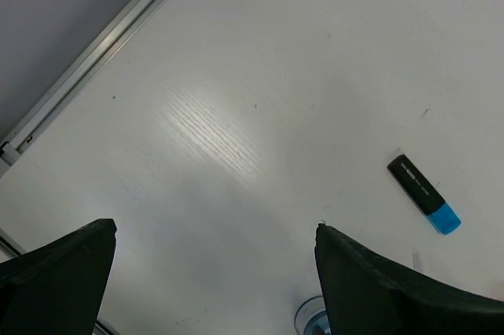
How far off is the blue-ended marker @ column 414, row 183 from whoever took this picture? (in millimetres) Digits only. 415
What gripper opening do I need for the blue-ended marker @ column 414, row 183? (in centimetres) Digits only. 2.6
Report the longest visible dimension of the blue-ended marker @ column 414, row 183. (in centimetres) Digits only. 10.6
